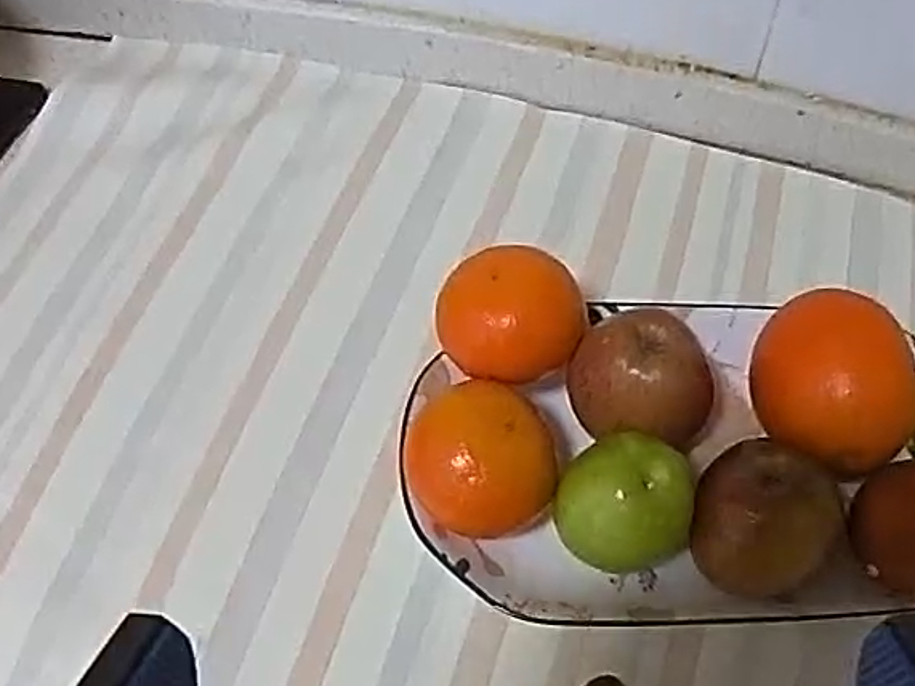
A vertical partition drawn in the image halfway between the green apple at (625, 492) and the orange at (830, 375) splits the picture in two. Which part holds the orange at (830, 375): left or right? right
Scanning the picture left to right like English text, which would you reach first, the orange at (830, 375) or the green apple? the green apple
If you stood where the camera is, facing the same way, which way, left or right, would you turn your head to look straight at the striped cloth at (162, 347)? left
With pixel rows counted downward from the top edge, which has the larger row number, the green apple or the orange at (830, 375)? the green apple
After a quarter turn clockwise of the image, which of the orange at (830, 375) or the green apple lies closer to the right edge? the orange
